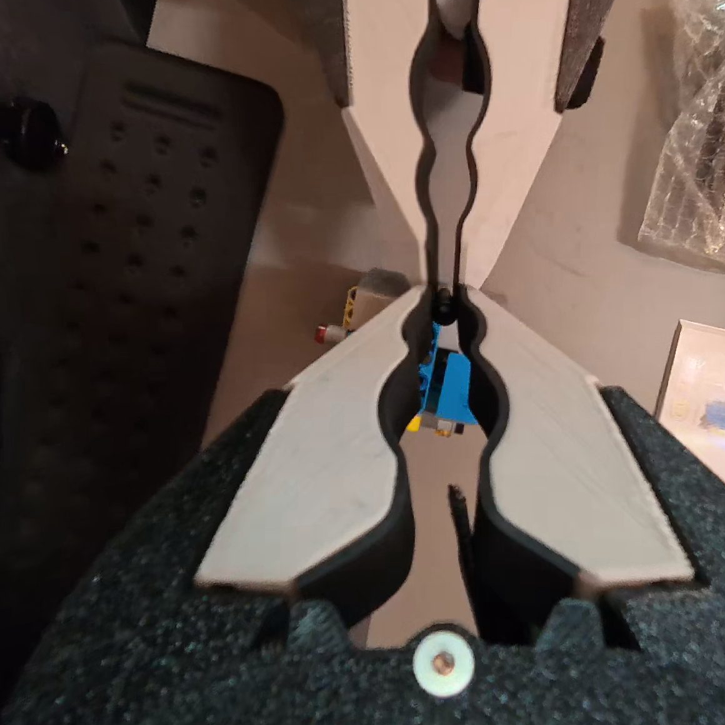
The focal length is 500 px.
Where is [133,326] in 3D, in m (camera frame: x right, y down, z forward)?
(-0.116, -0.020, 0.293)

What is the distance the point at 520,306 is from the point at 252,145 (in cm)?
17.0

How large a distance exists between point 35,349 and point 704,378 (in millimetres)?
369

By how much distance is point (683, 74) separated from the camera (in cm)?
23.2

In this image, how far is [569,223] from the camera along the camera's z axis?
0.268 metres

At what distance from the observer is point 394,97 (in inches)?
5.52

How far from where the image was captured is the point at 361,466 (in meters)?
0.081

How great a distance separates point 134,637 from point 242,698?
0.059 ft

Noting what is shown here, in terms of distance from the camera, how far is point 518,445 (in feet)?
0.262

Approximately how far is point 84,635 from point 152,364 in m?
0.243

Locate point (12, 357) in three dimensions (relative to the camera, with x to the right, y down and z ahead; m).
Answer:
(-0.183, -0.004, 0.313)

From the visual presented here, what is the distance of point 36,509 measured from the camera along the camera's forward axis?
0.313 meters

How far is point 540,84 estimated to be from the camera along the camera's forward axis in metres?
0.128

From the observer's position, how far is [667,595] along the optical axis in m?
0.057

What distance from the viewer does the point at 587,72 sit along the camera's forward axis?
0.153m

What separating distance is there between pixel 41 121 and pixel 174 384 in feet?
0.458

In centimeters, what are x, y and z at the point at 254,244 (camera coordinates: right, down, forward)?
(-5.6, -6.8, 29.8)
